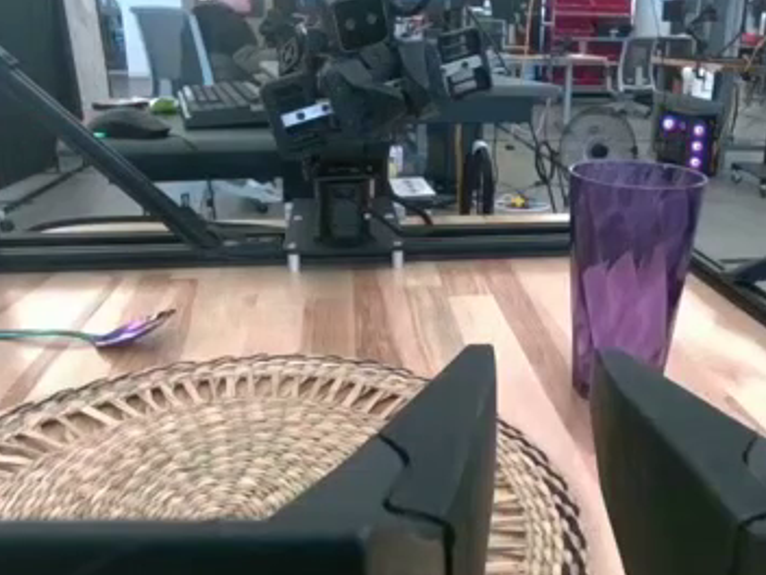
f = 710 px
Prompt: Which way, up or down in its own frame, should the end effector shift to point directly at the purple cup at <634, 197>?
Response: Down.

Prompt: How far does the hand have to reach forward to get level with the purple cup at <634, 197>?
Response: 12.4 inches.

